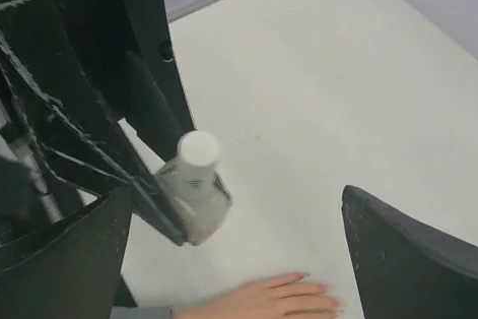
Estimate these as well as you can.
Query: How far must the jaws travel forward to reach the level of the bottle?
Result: Still 0.7 cm.
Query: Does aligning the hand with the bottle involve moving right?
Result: no
